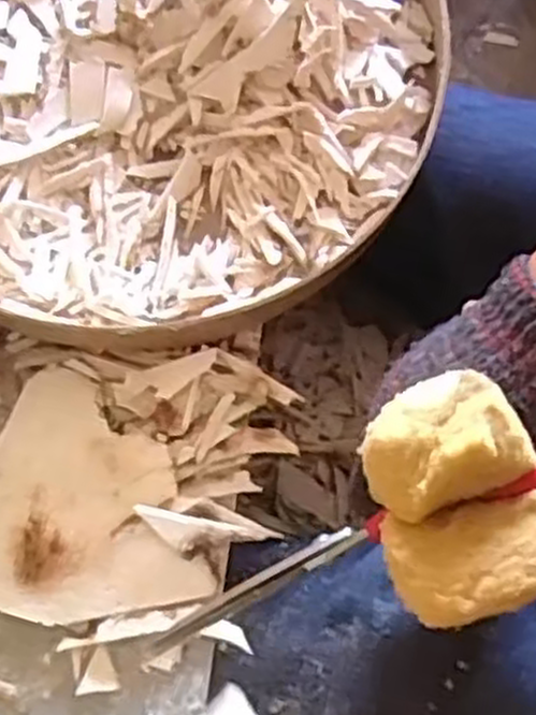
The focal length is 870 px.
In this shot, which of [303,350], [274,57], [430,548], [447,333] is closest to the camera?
[430,548]

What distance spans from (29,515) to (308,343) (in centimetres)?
26.2

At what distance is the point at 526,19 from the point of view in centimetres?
97.9

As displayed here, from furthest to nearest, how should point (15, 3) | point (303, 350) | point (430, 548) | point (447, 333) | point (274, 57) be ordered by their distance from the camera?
point (303, 350)
point (15, 3)
point (274, 57)
point (447, 333)
point (430, 548)

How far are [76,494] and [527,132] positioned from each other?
0.972 feet

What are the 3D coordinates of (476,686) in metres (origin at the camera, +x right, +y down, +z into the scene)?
(0.094, 0.148, 0.412)

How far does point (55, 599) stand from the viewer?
395 mm

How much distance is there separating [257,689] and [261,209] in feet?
0.75

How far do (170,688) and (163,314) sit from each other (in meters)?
0.17

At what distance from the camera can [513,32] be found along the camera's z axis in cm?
98.3

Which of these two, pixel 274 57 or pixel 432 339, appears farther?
pixel 274 57

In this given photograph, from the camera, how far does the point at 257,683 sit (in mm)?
434

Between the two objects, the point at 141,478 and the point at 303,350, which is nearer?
the point at 141,478

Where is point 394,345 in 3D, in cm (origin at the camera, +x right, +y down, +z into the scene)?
(8.7, -0.9, 59.8)

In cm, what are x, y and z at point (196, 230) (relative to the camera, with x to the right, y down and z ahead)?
(-3.5, -6.2, 41.7)

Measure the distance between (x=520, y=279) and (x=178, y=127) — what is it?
189 millimetres

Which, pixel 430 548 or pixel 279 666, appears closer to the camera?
pixel 430 548

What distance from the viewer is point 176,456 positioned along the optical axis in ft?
1.33

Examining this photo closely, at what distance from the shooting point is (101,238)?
409mm

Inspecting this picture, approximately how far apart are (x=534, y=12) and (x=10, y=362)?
0.81 meters

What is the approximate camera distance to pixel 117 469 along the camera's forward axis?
1.316 ft

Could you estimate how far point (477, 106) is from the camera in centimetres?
47.0

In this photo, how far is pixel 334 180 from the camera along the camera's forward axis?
408 mm
